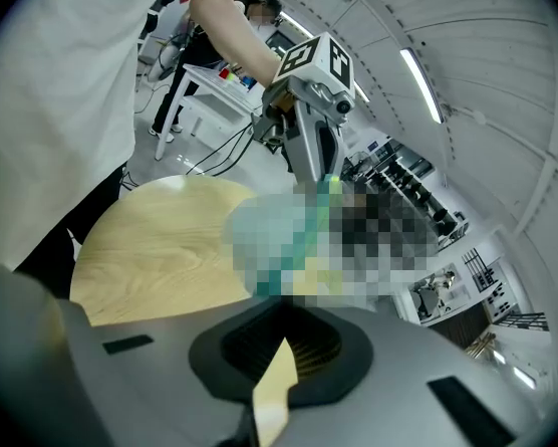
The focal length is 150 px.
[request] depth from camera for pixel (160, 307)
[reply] 17 centimeters.
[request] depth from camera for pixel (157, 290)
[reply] 17 centimeters.
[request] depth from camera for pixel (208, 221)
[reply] 30 centimeters.
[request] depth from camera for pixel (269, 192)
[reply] 214 centimeters.
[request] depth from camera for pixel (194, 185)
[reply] 32 centimeters.
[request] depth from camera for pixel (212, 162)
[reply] 154 centimeters.
